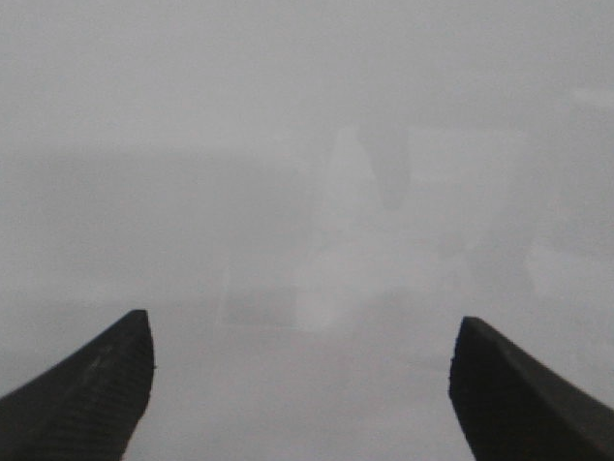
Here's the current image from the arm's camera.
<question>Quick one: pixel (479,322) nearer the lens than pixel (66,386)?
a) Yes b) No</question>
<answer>b) No</answer>
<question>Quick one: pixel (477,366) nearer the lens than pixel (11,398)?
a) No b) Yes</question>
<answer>a) No</answer>
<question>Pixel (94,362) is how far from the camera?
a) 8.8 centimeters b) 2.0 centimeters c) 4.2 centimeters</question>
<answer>a) 8.8 centimeters</answer>
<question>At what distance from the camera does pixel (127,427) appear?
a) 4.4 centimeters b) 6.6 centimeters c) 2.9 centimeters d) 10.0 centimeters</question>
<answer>d) 10.0 centimeters</answer>
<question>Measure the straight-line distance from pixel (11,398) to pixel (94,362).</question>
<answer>1.5 centimeters</answer>
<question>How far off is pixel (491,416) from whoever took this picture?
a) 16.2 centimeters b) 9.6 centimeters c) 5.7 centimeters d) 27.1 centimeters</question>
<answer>b) 9.6 centimeters</answer>
